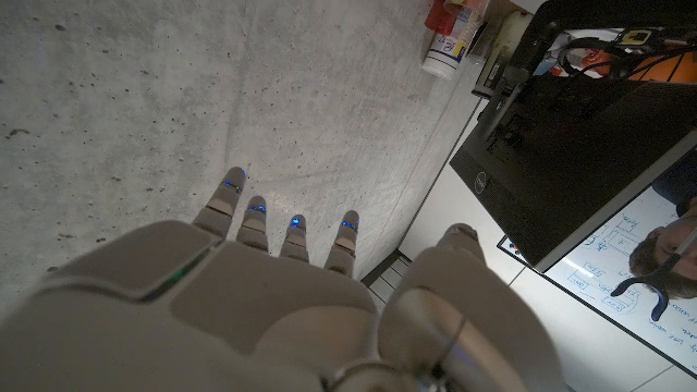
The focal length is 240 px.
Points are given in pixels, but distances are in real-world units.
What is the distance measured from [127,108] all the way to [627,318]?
7.580 feet

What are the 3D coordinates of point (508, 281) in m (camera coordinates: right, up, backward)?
(1.309, -0.586, -1.924)

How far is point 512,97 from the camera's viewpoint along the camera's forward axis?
2.515ft

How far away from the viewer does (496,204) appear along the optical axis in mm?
663

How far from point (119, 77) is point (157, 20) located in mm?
68

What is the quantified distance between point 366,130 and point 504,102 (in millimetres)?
461

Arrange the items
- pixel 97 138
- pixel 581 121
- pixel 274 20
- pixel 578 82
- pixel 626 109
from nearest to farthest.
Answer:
pixel 97 138 < pixel 274 20 < pixel 626 109 < pixel 581 121 < pixel 578 82

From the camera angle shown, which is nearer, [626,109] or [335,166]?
[626,109]

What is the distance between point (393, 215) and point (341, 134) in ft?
3.532

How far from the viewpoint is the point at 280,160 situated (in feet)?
1.706

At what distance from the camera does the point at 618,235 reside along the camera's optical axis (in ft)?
4.471

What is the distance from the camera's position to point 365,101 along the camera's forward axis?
0.652m

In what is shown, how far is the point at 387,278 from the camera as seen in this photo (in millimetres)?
2086

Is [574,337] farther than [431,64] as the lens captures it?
Yes

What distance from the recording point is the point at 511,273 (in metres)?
1.903

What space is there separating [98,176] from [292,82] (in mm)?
299

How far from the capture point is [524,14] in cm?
67.4

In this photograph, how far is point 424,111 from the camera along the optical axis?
105.8 centimetres

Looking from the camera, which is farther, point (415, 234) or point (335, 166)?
point (415, 234)

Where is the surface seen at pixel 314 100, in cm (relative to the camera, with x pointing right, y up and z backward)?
(-6.1, 19.4, -49.9)

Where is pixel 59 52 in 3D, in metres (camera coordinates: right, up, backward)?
(-0.251, 0.122, -0.214)

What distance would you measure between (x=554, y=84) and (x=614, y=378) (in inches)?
85.41

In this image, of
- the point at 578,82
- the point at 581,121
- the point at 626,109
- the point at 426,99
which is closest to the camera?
the point at 626,109
